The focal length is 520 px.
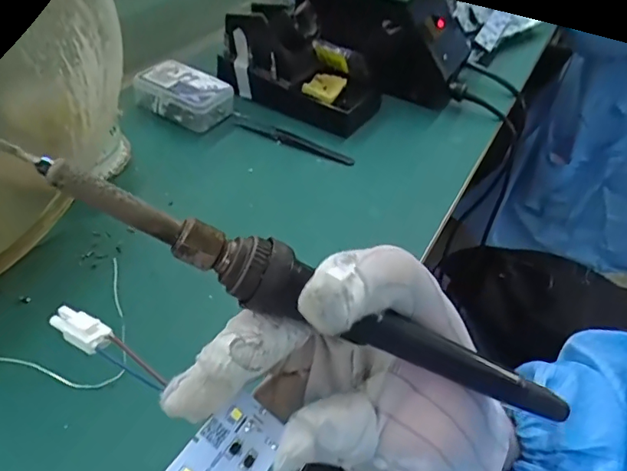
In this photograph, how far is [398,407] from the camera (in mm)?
179

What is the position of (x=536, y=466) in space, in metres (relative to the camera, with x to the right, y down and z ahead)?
(0.096, 0.100, 0.223)

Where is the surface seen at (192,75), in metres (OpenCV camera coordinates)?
(-0.122, -0.160, 0.519)

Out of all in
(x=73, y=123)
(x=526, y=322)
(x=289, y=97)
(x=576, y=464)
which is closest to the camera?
(x=576, y=464)

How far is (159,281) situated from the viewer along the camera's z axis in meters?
0.36

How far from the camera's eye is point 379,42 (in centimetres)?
58.2

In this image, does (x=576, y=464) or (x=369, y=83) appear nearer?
(x=576, y=464)

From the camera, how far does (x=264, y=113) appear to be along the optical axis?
1.765ft

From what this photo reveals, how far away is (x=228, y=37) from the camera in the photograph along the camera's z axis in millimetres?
549

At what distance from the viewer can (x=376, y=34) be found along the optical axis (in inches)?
22.80

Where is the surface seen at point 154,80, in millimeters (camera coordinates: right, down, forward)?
(-154, -150, 502)

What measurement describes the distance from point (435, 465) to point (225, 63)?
47.8cm

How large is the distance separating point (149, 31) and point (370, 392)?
1.12 metres

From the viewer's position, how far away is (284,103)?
0.53m

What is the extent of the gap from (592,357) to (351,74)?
378 millimetres

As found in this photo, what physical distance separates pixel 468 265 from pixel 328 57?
0.39 m

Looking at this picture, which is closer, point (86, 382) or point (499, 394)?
point (499, 394)

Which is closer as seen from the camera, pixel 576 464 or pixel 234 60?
pixel 576 464

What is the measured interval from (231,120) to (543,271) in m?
0.56

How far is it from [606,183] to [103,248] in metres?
1.00

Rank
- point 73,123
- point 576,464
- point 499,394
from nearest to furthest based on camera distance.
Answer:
point 499,394
point 576,464
point 73,123

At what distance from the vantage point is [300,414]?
0.16 meters

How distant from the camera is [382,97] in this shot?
1.909 ft
